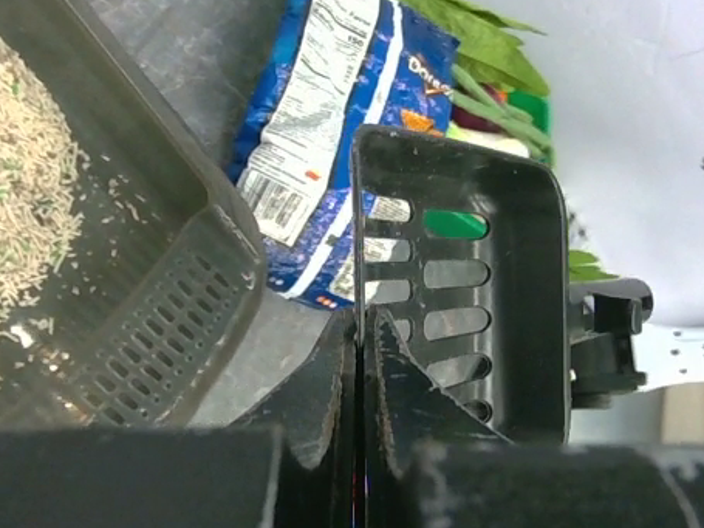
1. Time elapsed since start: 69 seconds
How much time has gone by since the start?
69 seconds
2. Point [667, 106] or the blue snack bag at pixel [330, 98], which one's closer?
The blue snack bag at pixel [330, 98]
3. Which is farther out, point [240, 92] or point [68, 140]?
Point [240, 92]
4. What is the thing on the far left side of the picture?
It is a dark plastic bin or tray holding a pile of small, pale, grain-like pieces.
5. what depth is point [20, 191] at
14.8 inches
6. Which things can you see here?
I can see a dark bin of pale grain-like pieces, a blue Doritos bag, a black slotted scoop, some green leaves and dark gripper fingers.
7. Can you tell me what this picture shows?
A gripper's view shows a black slotted scoop over a blue snack bag, with a dark bin of pale grain-like pieces to the left and green leaves near the top.
